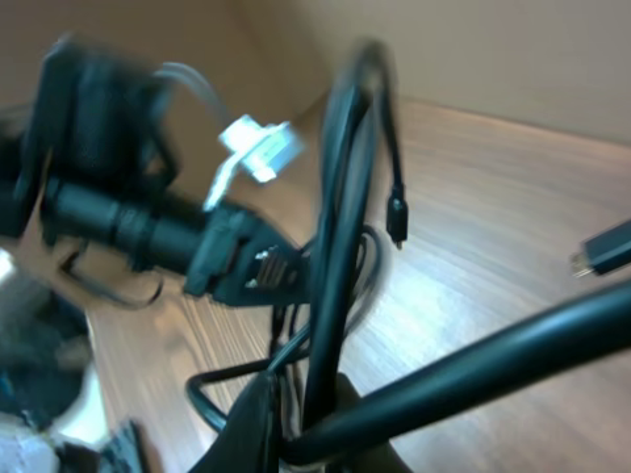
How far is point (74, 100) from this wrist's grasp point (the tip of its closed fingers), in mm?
229

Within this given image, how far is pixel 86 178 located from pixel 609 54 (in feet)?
1.761

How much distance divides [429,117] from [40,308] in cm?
228.9

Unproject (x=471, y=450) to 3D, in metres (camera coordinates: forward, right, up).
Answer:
(0.407, 0.148, -0.204)

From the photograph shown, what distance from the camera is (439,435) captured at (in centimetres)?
42.9

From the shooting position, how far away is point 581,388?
0.395 m

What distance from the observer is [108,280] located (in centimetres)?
93.5

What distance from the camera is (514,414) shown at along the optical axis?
16.05 inches

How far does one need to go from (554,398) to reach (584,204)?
0.239 m

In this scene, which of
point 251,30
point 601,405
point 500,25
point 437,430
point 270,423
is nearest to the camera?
point 270,423

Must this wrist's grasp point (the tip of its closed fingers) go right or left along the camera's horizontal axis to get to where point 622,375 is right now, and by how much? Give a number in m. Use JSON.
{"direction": "right", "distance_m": 0.278}

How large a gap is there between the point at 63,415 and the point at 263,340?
1.838 meters

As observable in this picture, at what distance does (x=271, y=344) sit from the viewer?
1.841 feet

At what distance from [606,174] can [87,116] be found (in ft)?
1.830

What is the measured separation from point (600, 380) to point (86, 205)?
1.476ft

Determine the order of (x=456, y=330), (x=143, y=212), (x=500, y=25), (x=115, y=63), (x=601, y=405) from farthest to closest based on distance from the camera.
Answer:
(x=500, y=25) > (x=456, y=330) > (x=601, y=405) > (x=143, y=212) > (x=115, y=63)

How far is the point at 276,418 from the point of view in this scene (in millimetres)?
77

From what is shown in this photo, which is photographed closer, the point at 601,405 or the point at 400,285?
the point at 601,405

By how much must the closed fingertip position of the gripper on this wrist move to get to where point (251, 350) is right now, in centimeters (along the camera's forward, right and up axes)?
(53.4, -9.2, -13.3)

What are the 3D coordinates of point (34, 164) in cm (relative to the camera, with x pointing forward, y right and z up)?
(25.3, -17.1, 4.4)

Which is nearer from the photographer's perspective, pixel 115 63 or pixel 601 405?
pixel 115 63

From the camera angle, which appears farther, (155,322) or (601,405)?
(155,322)

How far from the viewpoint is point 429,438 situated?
43.2 cm

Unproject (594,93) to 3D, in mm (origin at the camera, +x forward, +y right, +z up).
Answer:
(522, 340, 174)

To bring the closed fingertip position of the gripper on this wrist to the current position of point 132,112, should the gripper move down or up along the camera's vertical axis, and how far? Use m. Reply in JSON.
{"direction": "up", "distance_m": 0.108}

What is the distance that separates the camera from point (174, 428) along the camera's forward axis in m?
0.609

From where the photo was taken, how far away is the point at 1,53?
0.699m
